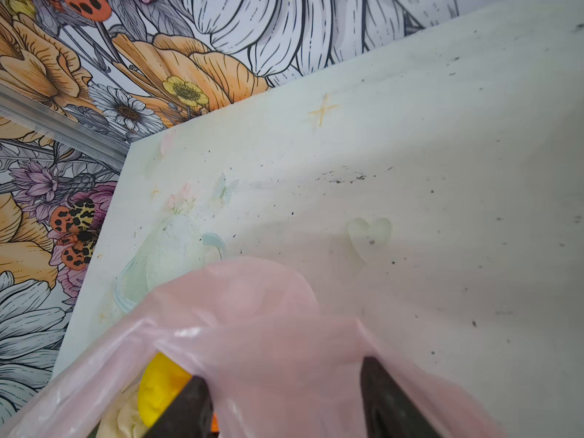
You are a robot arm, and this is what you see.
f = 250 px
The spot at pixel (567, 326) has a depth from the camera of 118 millimetres.
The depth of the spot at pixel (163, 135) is 477 millimetres.
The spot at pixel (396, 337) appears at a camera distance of 157 millimetres.
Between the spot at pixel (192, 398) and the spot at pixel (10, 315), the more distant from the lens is the spot at pixel (10, 315).
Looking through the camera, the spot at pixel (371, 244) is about 185 millimetres away.
